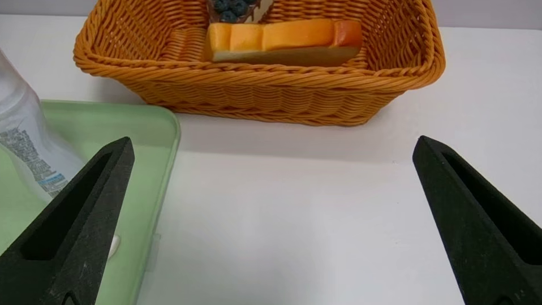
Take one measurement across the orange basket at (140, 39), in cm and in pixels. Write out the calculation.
Physical size ≈ 29.4 cm
Edges: (76, 41), (441, 41)
Size in the image = 441 - 76 = 365 px
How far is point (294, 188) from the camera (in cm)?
31.7
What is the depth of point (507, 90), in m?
0.374
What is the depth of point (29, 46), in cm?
45.2
